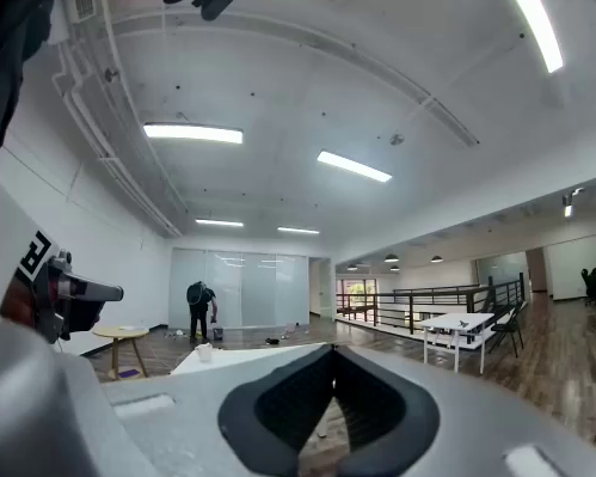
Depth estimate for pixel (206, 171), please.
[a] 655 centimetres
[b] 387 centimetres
b
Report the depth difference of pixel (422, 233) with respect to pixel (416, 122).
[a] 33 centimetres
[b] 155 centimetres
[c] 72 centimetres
c
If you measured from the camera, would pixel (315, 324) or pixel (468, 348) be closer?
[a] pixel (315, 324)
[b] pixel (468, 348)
b
